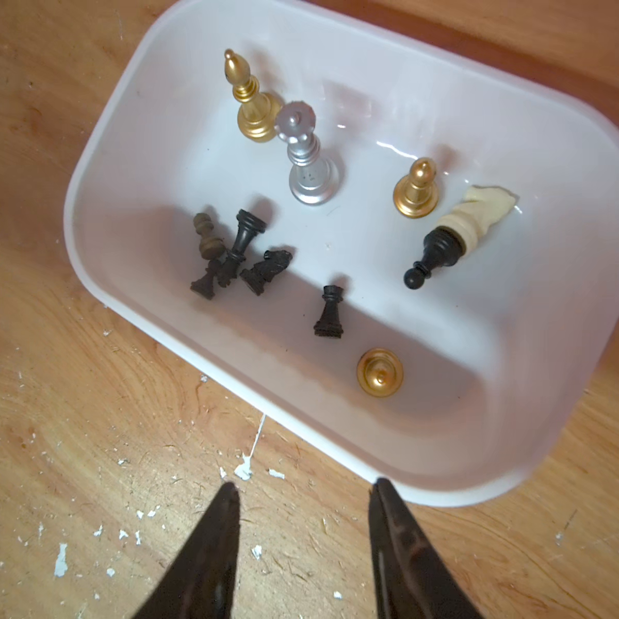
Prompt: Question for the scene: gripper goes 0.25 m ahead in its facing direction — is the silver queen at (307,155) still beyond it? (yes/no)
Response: No.

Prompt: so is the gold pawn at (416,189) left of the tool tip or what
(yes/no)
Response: No.

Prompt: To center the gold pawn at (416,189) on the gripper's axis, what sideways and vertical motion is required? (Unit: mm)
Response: Right: 57 mm and up: 55 mm.

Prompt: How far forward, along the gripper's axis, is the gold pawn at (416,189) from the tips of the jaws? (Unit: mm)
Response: 130 mm.

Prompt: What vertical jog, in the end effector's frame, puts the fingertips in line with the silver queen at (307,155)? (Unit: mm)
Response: Up: 71 mm.

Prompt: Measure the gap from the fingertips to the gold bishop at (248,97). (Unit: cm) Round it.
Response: 20 cm.

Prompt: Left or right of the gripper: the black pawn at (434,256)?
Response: Right.

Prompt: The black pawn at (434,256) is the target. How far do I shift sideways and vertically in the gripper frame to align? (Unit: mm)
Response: Right: 67 mm and up: 25 mm.

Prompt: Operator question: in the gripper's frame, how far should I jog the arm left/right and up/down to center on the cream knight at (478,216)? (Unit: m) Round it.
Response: Right: 0.09 m and up: 0.04 m.

